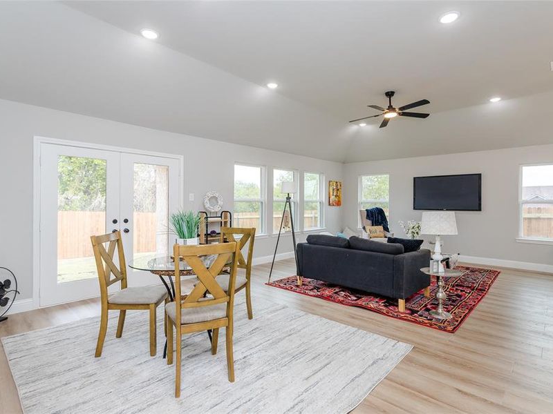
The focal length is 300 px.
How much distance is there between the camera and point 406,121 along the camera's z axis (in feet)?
20.6

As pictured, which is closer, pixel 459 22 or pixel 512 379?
pixel 512 379

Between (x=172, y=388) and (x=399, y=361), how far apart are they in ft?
5.78

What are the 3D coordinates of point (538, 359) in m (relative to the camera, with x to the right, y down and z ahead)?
(2.19, 1.28, 2.41)

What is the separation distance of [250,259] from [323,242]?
5.03 ft

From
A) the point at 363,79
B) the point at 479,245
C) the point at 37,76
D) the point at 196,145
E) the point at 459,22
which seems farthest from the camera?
the point at 479,245

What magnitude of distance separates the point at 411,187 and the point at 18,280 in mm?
7476

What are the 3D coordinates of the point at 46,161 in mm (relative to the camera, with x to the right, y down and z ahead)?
(-2826, -565, 3747)

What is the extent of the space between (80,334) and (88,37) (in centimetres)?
300

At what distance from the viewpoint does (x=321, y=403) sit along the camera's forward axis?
191 centimetres

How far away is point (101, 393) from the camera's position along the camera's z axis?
2.05 metres

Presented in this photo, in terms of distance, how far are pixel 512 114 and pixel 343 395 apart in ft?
19.2

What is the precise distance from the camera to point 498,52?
333 cm

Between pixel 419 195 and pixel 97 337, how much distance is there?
6768 millimetres

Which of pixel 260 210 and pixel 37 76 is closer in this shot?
pixel 37 76

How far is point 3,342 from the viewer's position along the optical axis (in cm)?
281

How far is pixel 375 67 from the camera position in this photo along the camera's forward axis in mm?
3759

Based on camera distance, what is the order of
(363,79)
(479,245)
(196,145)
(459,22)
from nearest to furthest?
(459,22) < (363,79) < (196,145) < (479,245)

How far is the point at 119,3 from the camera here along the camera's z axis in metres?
2.68

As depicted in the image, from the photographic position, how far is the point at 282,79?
4.25 metres

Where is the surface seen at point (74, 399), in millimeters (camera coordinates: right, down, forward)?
(-1331, 1271, 2001)

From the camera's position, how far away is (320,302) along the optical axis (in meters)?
3.88

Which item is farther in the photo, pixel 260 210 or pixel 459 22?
pixel 260 210
